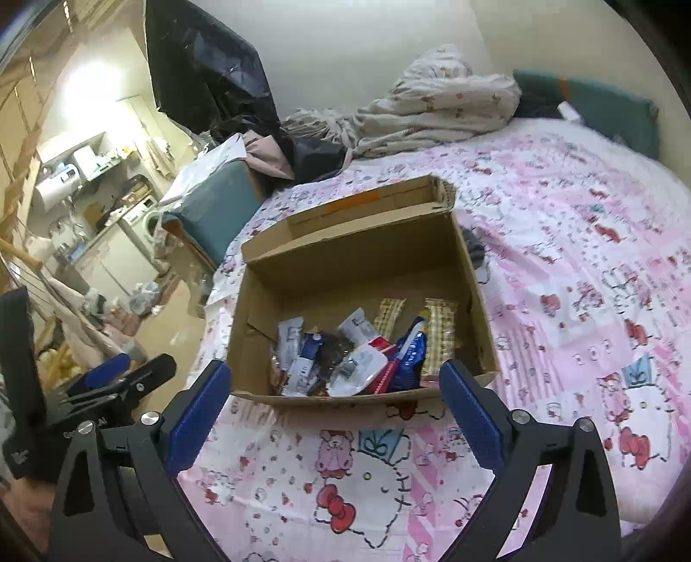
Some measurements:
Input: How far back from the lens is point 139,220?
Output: 219.8 centimeters
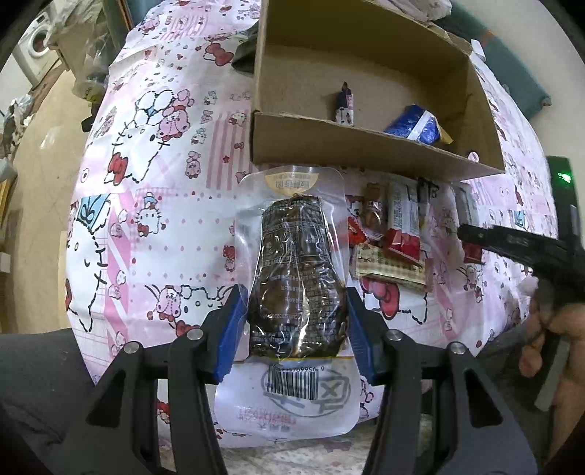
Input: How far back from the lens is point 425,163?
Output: 17.9 centimeters
